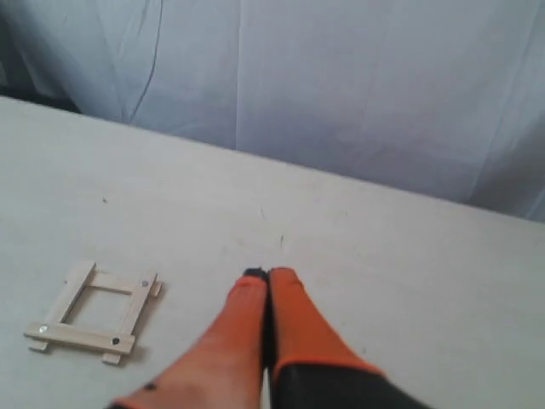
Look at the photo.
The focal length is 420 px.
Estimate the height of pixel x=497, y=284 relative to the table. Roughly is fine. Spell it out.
zero centimetres
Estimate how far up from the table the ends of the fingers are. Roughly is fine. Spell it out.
thirty-two centimetres
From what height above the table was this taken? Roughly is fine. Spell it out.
forty-two centimetres
